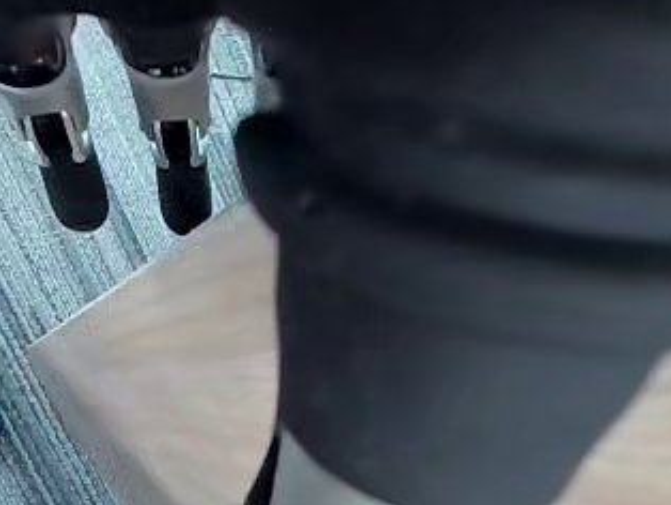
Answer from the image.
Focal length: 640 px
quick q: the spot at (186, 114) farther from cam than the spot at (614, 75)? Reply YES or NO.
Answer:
YES.
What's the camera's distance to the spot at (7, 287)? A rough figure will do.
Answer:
56 centimeters.
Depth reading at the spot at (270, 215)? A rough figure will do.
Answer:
5 centimeters.
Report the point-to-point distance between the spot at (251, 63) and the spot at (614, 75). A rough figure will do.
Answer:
73 centimeters.
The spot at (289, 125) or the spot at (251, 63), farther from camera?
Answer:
The spot at (251, 63).
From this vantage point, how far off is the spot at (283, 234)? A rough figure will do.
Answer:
5 centimeters.
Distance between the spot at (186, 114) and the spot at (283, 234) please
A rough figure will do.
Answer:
12 centimeters.
